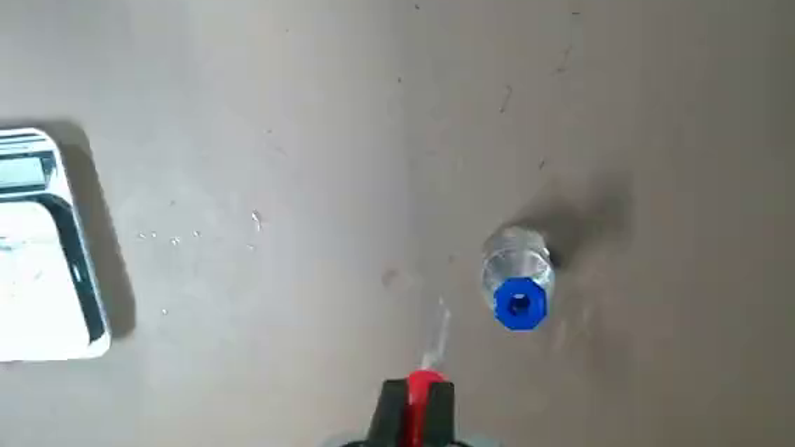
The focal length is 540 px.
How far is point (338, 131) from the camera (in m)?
0.44
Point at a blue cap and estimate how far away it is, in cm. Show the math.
Location: (522, 301)
Endpoints: (495, 304), (547, 304)
Size in pixels = 547 - 495 = 52 px
Actual size ~ 3.4 cm
Distance = focal length * actual size / size in pixels = 540 * 3.4 / 52 = 35.3 cm
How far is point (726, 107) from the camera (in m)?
0.42
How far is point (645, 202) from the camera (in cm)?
44.2
